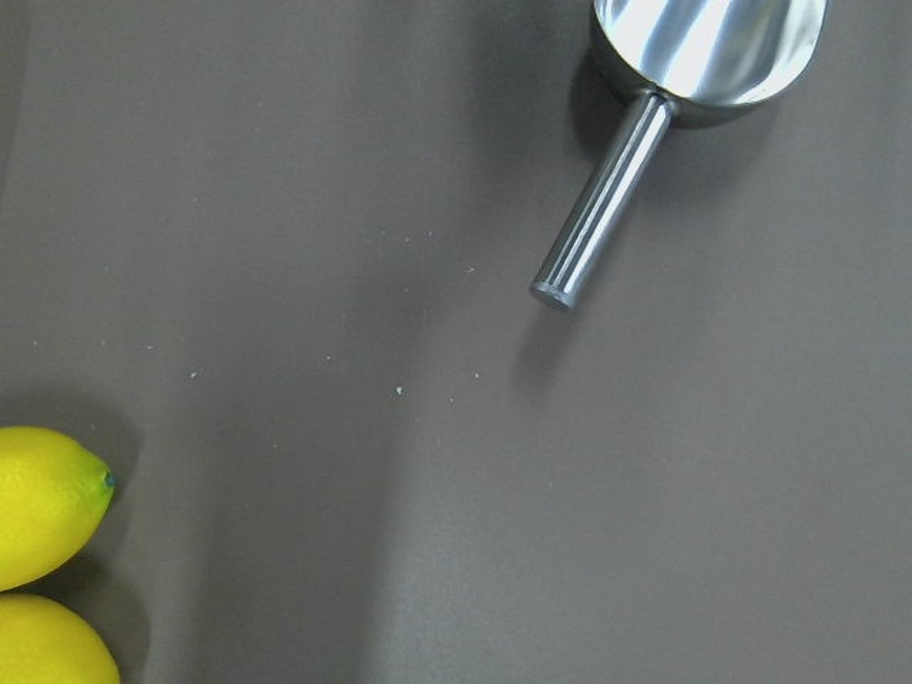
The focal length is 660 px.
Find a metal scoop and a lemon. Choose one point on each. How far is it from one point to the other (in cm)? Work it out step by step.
Metal scoop: pixel (691, 63), depth: about 28.1 cm
Lemon: pixel (54, 485), depth: about 26.9 cm
Gap in the image plane: about 31.9 cm
Depth gap = 28.1 - 26.9 = 1.2 cm
Total distance = sqrt(gap in the image plane^2 + depth gap^2) = sqrt(31.9^2 + 1.2^2) = 31.9 cm
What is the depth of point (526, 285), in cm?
31.1
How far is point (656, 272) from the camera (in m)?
0.311
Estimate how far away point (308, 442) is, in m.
0.312
